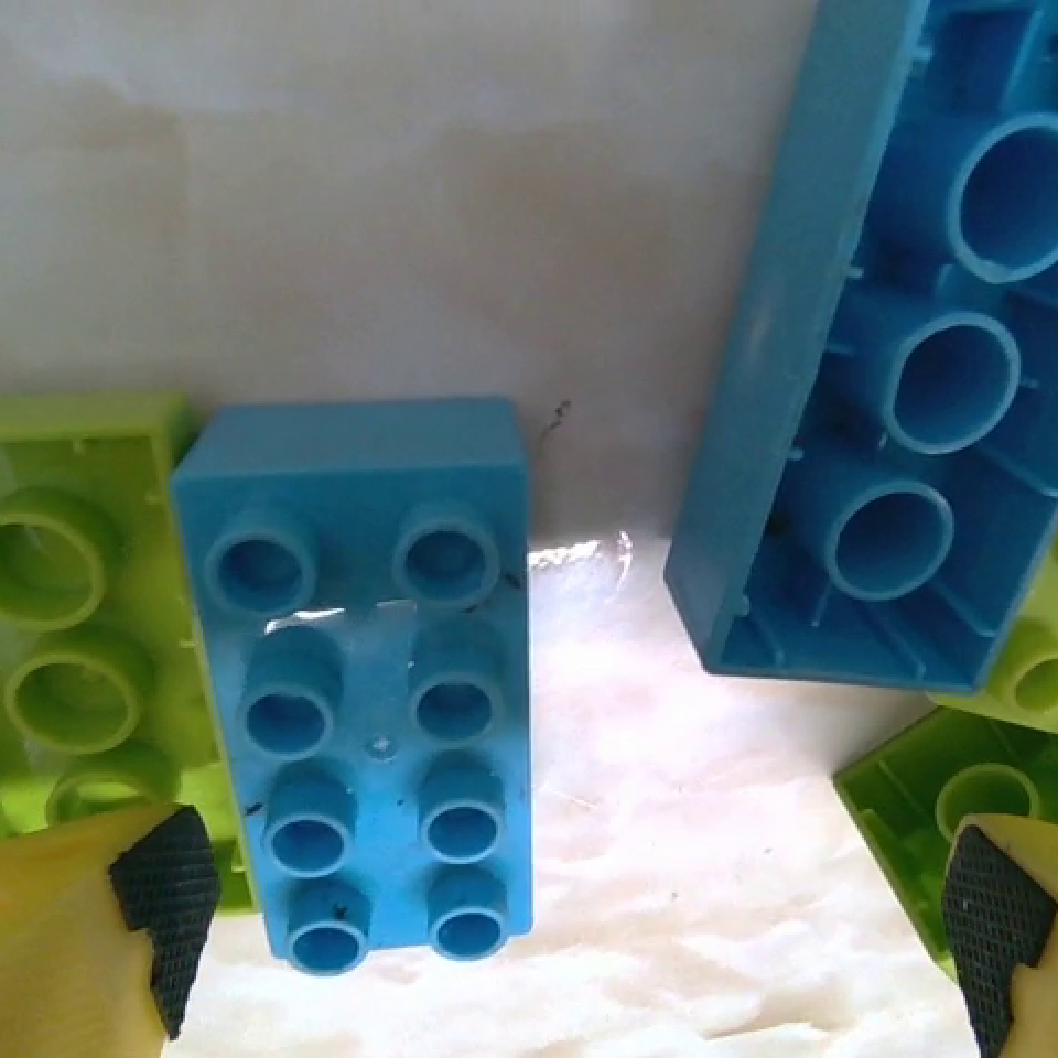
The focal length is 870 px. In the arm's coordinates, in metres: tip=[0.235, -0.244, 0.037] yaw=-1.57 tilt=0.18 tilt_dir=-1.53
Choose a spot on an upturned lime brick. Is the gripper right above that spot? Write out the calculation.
Upturned lime brick: at (34, 618)
Spot straight below the gripper: (544, 713)
Gap right in the image ≈ -0.053 m
Gap up in the image ≈ 0.027 m
Image right, in the arm's axes = (cos(yaw), sin(yaw)) = (cos(-1.57), sin(-1.57)) = (0.001, -1.000)
Image up, in the arm's axes = (-sin(yaw), cos(yaw)) = (1.000, 0.001)
Move = gap right × image right + gap up × image up = -0.053 × (0.001, -1.000) + 0.027 × (1.000, 0.001) = (0.027, 0.053) m
Target = tip + move = (0.235, -0.244) + (0.027, 0.053) = (0.262, -0.191) m
Distance to move = √(0.027² + 0.053²) = 0.059 m
Lined up (within 0.02 m)? 0.059 ≥ 0.02, so no
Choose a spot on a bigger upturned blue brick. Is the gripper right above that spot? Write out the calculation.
Bigger upturned blue brick: at (915, 375)
Spot straight below the gripper: (544, 713)
Gap right in the image ≈ 0.034 m
Gap up in the image ≈ 0.050 m
Image right, in the arm's axes = (cos(yaw), sin(yaw)) = (cos(-1.57), sin(-1.57)) = (0.001, -1.000)
Image up, in the arm's axes = (-sin(yaw), cos(yaw)) = (1.000, 0.001)
Move = gap right × image right + gap up × image up = 0.034 × (0.001, -1.000) + 0.050 × (1.000, 0.001) = (0.050, -0.034) m
Target = tip + move = (0.235, -0.244) + (0.050, -0.034) = (0.285, -0.278) m
Distance to move = √(0.050² + (-0.034)²) = 0.060 m
Lined up (within 0.02 m)? 0.060 ≥ 0.02, so no
